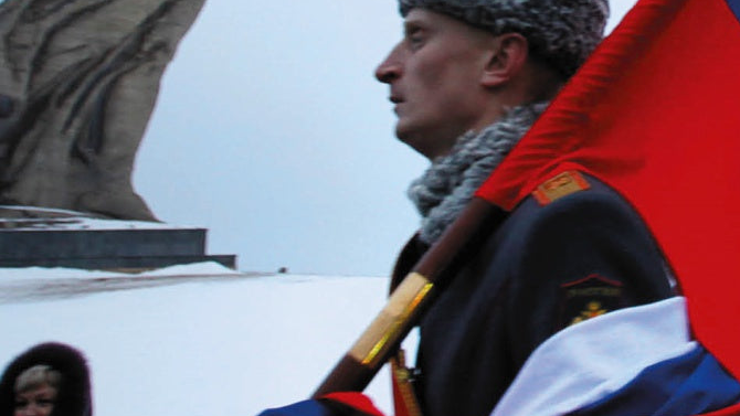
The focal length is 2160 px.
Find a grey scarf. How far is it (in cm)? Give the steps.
Location: (466, 169)
Endpoints: (420, 235), (542, 103)
Size in the image = sqrt((542 - 420)^2 + (235 - 103)^2) = 180 px
Real size ≈ 22.9 cm
Distance from the camera = focal length * real size / size in the image = 2160 * 22.9 / 180 = 274.8 cm
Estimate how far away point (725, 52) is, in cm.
283.2
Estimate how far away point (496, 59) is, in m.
2.890
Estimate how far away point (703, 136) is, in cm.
276.7
